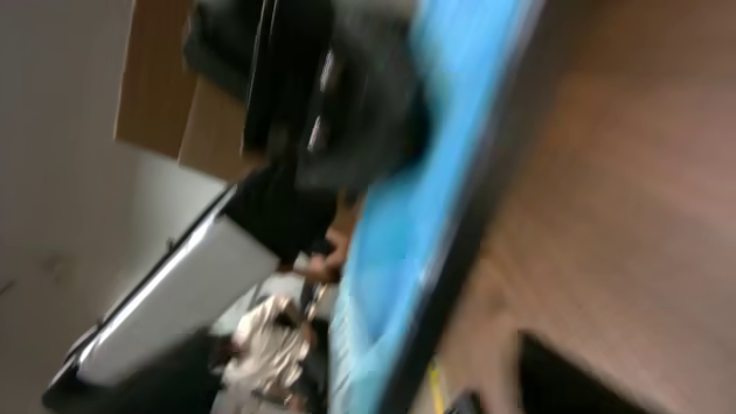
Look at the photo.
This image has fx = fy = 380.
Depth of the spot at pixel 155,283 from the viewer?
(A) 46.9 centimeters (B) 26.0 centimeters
(B)
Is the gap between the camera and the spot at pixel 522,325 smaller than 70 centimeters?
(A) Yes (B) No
(A)
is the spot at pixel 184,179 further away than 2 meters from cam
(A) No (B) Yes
(B)
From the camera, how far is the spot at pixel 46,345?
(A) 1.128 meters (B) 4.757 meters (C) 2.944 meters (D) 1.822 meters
(C)
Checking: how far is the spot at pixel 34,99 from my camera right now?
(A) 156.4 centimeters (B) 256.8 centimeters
(B)
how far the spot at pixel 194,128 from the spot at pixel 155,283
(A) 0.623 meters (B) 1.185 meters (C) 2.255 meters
(A)
